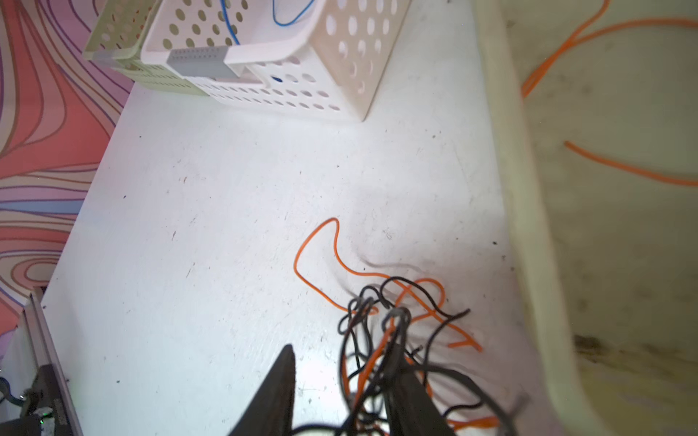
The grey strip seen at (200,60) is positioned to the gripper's left.
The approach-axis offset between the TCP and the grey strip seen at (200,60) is 12.7 cm.
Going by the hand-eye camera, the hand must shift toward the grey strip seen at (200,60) up.
